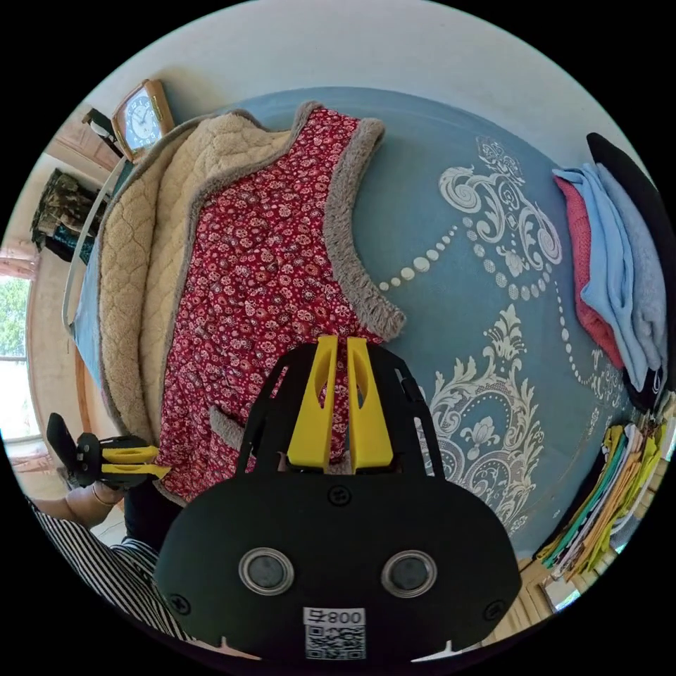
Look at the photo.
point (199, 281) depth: 18.4 centimeters
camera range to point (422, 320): 18.0 centimeters
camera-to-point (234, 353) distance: 18.0 centimeters
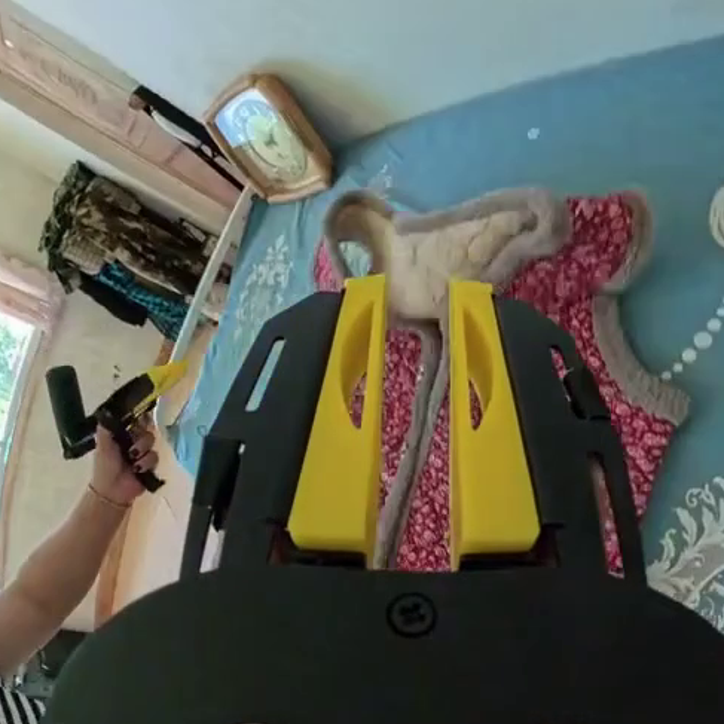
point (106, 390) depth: 238.8 centimeters
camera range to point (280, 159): 88.1 centimeters
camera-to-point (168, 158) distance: 146.1 centimeters
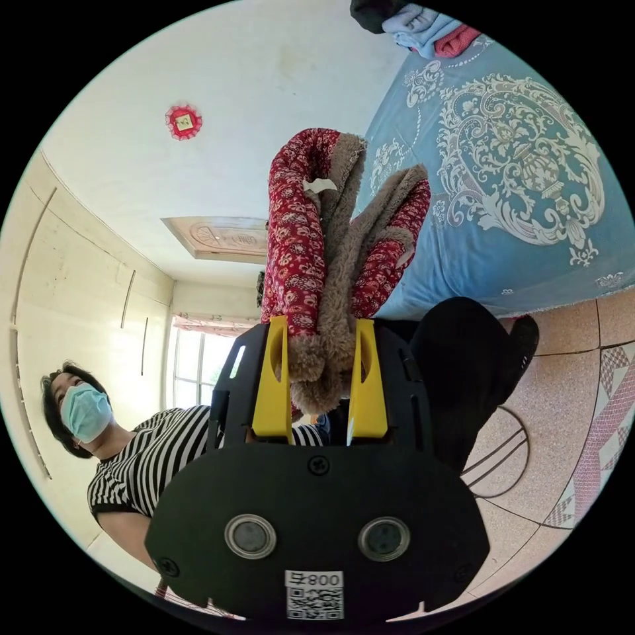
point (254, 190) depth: 99.1 centimeters
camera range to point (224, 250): 191.2 centimeters
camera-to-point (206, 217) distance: 131.6 centimeters
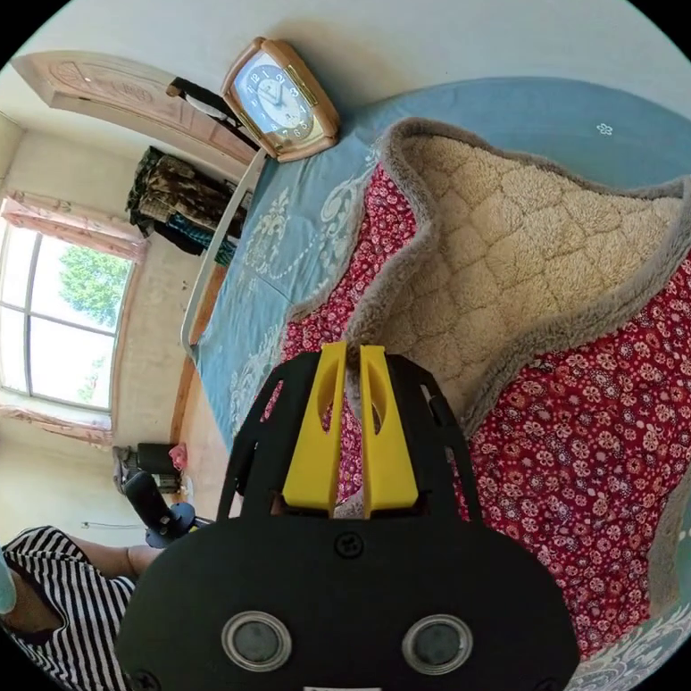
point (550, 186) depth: 14.3 centimeters
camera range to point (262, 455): 6.7 centimeters
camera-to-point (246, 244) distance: 65.8 centimeters
